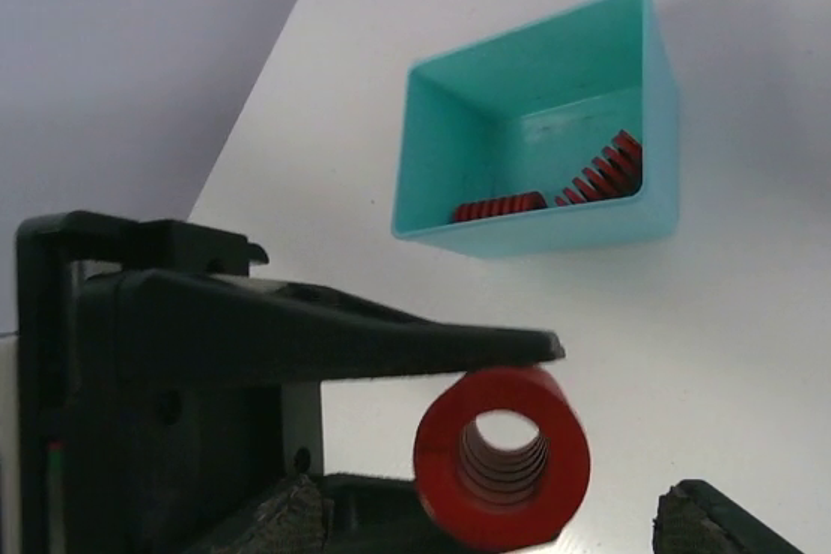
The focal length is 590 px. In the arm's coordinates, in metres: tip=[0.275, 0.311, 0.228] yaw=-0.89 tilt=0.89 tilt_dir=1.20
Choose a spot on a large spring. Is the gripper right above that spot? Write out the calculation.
Large spring: pixel (502, 460)
Where the gripper would land: (508, 506)
Offset right in the image ≈ -0.008 m
Offset up in the image ≈ 0.009 m
Image right, in the arm's axes = (cos(yaw), sin(yaw)) = (cos(-0.89), sin(-0.89)) = (0.629, -0.777)
Image up, in the arm's axes = (-sin(yaw), cos(yaw)) = (0.777, 0.629)
Move = offset right × image right + offset up × image up = -0.008 × (0.629, -0.777) + 0.009 × (0.777, 0.629) = (0.002, 0.012) m
Target = tip + move = (0.275, 0.311) + (0.002, 0.012) = (0.277, 0.323) m
Length of the move = √(0.002² + 0.012²) = 0.012 m
Lined up (within 0.02 m)? 0.012 < 0.02, so yes
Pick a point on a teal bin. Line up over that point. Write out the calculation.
Teal bin: pixel (659, 113)
Where the gripper would land: (508, 506)
Offset right in the image ≈ -0.001 m
Offset up in the image ≈ 0.167 m
Image right, in the arm's axes = (cos(yaw), sin(yaw)) = (cos(-0.89), sin(-0.89)) = (0.629, -0.777)
Image up, in the arm's axes = (-sin(yaw), cos(yaw)) = (0.777, 0.629)
Move = offset right × image right + offset up × image up = -0.001 × (0.629, -0.777) + 0.167 × (0.777, 0.629) = (0.129, 0.106) m
Target = tip + move = (0.275, 0.311) + (0.129, 0.106) = (0.404, 0.417) m
Length of the move = √(0.129² + 0.106²) = 0.167 m
Lined up to begin with (within 0.02 m)? 0.167 ≥ 0.02, so no
